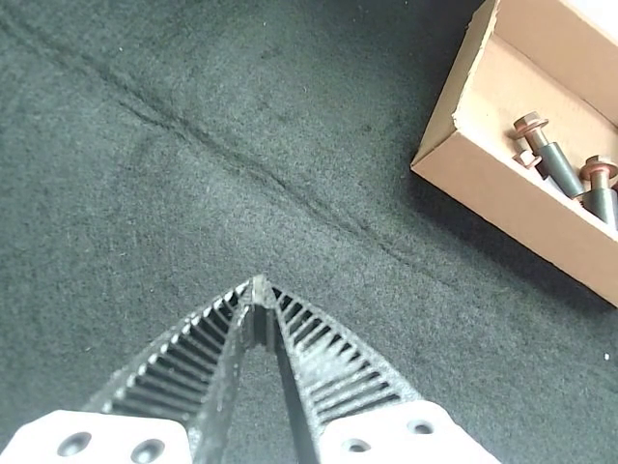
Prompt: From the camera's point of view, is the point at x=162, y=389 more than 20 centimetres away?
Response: No

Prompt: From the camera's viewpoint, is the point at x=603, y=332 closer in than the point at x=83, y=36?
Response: No

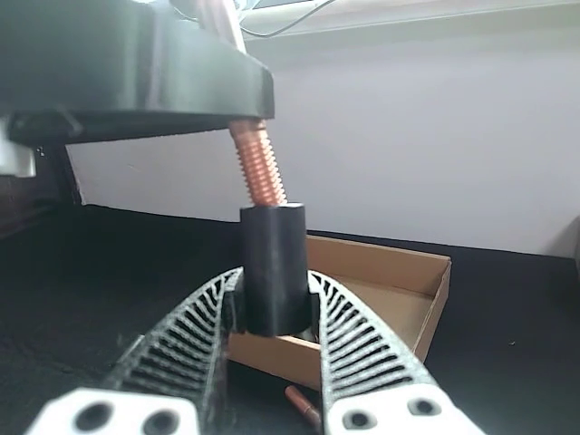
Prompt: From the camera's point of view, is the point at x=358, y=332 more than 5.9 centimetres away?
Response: Yes

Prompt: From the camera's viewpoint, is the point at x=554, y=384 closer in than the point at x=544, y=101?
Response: Yes

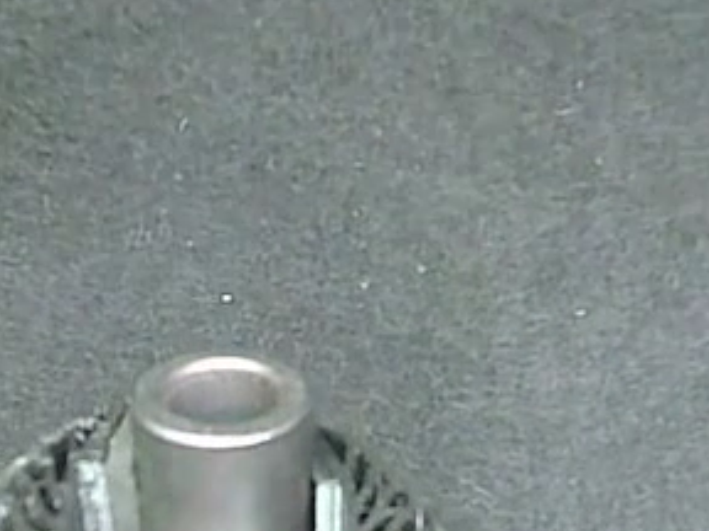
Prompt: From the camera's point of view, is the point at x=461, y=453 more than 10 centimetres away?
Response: Yes

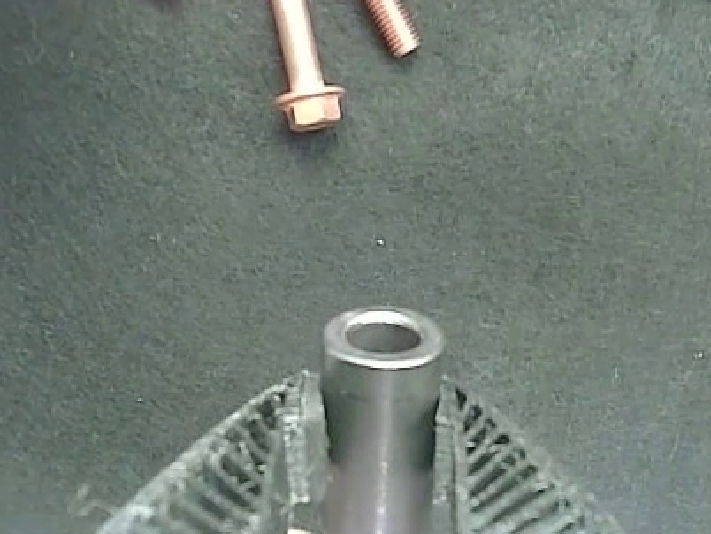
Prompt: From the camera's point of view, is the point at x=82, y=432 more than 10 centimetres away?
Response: Yes

